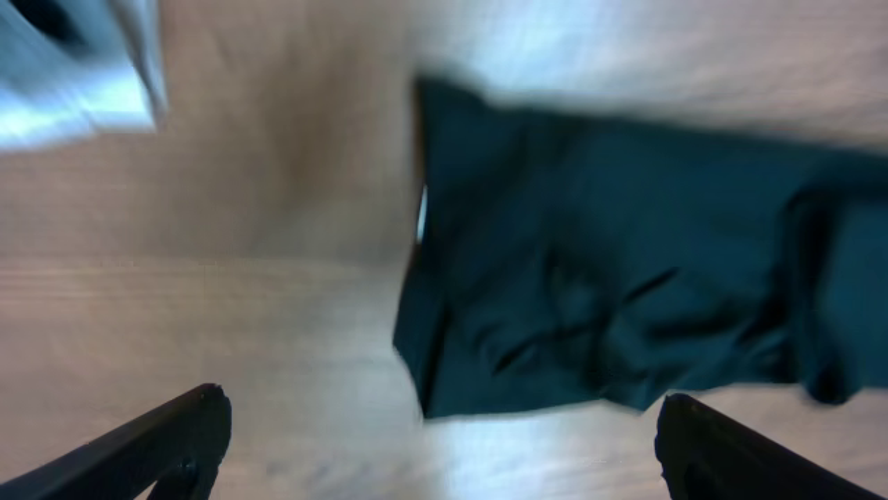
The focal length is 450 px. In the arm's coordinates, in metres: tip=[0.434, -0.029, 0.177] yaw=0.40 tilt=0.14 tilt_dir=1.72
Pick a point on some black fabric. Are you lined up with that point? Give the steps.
Black fabric: pixel (620, 272)
Going straight down, the gripper lands at: (433, 212)
Gap right in the picture ≈ 0.117 m
Gap up in the picture ≈ -0.037 m
Picture right, in the arm's axes = (cos(yaw), sin(yaw)) = (cos(0.40), sin(0.40)) = (0.921, 0.389)
Picture up, in the arm's axes = (-sin(yaw), cos(yaw)) = (-0.389, 0.921)
Move = gap right × picture right + gap up × picture up = 0.117 × (0.921, 0.389) + (-0.037) × (-0.389, 0.921) = (0.122, 0.011) m
New position = tip + move = (0.434, -0.029) + (0.122, 0.011) = (0.556, -0.018) m
Length of the move = √(0.122² + 0.011²) = 0.122 m
Lined up (within 0.02 m)? 0.122 ≥ 0.02, so no
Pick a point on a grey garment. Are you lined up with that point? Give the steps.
Grey garment: pixel (75, 102)
Going straight down, the gripper lands at: (433, 212)
Gap right in the picture ≈ -0.179 m
Gap up in the picture ≈ 0.060 m
Picture right, in the arm's axes = (cos(yaw), sin(yaw)) = (cos(0.40), sin(0.40)) = (0.921, 0.389)
Picture up, in the arm's axes = (-sin(yaw), cos(yaw)) = (-0.389, 0.921)
Move = gap right × picture right + gap up × picture up = -0.179 × (0.921, 0.389) + 0.060 × (-0.389, 0.921) = (-0.188, -0.014) m
New position = tip + move = (0.434, -0.029) + (-0.188, -0.014) = (0.246, -0.043) m
Length of the move = √((-0.188)² + (-0.014)²) = 0.189 m
Lined up (within 0.02 m)? 0.189 ≥ 0.02, so no
